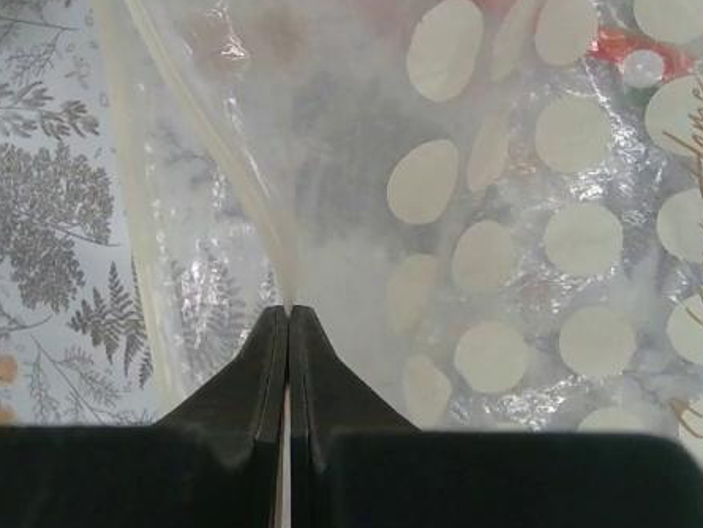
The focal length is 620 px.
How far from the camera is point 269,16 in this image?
1.013ft

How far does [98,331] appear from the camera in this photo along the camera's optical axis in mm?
370

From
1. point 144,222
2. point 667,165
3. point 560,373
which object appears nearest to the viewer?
point 667,165

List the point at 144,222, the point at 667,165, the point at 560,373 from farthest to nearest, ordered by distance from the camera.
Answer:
the point at 144,222 > the point at 560,373 > the point at 667,165

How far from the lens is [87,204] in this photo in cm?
36.6

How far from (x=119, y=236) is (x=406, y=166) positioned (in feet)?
0.579

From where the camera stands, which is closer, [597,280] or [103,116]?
[597,280]

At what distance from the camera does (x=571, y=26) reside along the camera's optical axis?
10.96 inches

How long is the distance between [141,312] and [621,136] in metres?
0.267

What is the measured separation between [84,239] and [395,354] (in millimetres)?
201

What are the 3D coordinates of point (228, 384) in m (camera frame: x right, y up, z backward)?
(-0.019, -0.019, -0.095)

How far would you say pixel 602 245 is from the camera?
289 millimetres

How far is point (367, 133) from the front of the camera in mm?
309

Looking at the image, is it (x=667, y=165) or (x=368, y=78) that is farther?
(x=368, y=78)

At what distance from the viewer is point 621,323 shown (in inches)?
11.47

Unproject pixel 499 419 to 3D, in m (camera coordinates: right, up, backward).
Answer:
(0.071, -0.075, -0.310)

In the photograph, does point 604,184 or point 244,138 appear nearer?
point 604,184

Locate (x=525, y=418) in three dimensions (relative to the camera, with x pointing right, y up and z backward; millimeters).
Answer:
(82, -73, -307)

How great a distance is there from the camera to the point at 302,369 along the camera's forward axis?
0.338ft

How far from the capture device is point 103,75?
35.5 centimetres

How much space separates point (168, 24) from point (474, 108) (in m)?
0.170

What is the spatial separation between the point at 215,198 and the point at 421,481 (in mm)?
320

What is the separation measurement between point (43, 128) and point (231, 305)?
0.169m
